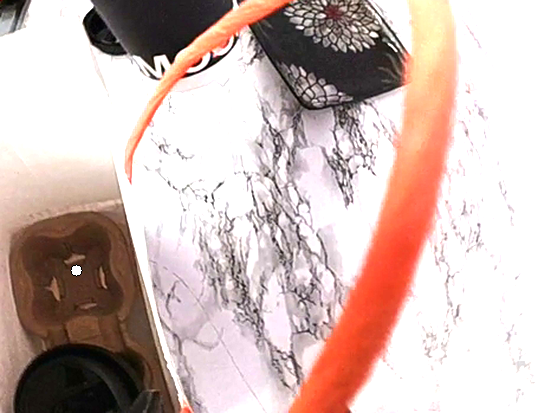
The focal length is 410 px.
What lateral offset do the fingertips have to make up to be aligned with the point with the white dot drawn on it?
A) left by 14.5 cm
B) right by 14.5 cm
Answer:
A
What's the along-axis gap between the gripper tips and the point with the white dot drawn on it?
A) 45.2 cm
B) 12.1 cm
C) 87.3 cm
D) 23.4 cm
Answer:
D
